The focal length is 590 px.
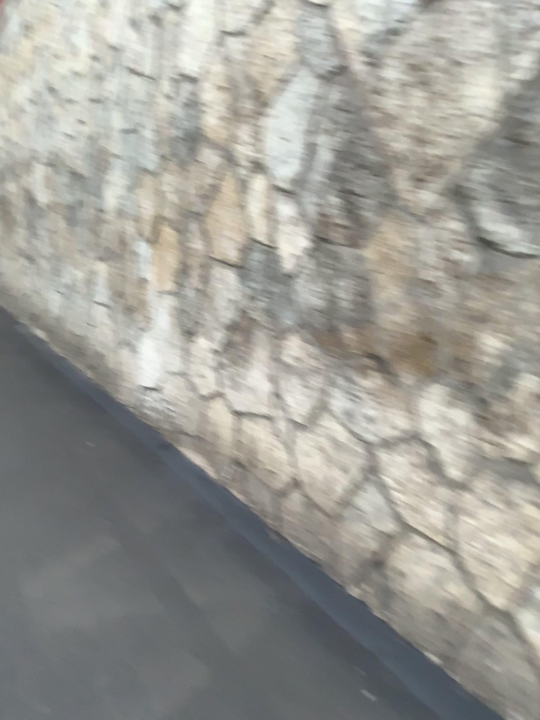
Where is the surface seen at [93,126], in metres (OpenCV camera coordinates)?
(-1.43, -1.83, 4.83)

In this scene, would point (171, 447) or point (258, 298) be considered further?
point (171, 447)

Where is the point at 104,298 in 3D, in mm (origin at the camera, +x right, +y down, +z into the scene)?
(-1383, -453, 4980)

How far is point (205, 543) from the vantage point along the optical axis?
2.76 m

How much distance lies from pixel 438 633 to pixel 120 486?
193 cm

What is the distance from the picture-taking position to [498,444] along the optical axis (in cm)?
173

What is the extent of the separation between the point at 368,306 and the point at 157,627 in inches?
55.9

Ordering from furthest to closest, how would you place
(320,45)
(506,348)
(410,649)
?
(320,45) > (410,649) > (506,348)

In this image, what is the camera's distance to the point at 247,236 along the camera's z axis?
2.87 m

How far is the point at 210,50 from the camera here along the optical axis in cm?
299

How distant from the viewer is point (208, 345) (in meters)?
3.36

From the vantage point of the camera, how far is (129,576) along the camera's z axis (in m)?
2.50

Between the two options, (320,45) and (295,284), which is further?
(295,284)

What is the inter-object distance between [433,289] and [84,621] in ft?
5.74

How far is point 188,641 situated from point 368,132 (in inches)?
75.5

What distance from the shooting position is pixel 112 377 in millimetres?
4984

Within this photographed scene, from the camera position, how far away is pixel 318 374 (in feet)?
8.17

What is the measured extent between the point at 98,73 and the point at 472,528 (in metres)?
4.29

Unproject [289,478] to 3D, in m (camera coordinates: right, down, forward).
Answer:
(0.10, 0.59, 2.76)

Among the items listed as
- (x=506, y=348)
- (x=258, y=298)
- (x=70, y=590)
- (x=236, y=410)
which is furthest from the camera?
(x=236, y=410)

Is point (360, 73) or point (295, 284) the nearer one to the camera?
point (360, 73)

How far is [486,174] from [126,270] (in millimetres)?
3240

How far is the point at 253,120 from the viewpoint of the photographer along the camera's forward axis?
2721 mm
